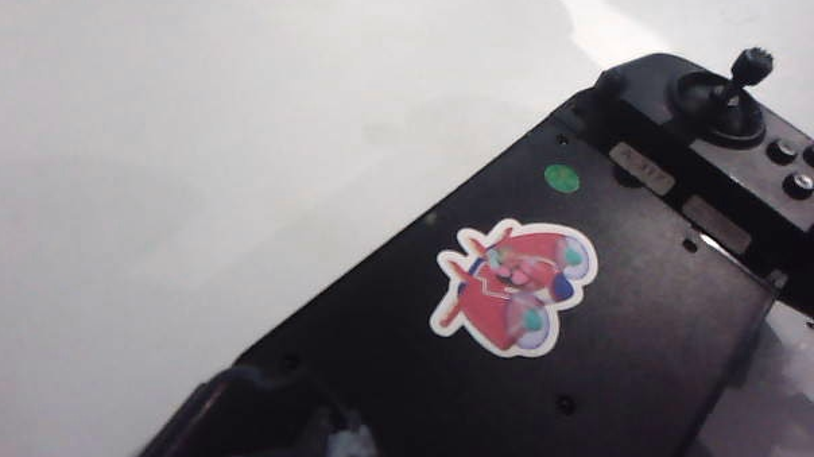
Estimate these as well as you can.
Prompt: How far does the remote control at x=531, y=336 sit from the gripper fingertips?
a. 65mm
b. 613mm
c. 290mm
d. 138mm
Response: a

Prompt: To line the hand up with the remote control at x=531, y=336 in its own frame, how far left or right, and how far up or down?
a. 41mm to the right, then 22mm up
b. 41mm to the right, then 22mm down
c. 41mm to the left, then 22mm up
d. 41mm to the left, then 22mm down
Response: b

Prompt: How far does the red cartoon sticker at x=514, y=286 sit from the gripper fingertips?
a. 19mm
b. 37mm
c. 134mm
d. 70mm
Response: d

